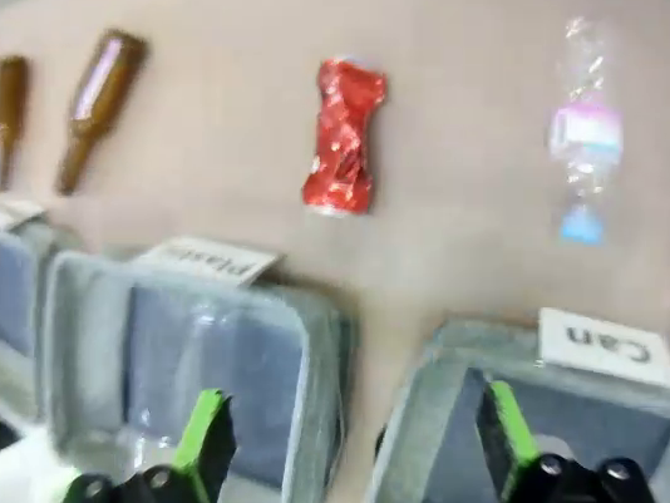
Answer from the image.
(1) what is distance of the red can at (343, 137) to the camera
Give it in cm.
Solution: 33.7
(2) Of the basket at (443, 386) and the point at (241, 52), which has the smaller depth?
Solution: basket at (443, 386)
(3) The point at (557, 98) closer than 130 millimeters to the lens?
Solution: no
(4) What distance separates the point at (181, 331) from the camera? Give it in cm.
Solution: 43.4
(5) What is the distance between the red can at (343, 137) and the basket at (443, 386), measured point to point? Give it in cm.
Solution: 20.9
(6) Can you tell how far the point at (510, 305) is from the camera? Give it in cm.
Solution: 33.7
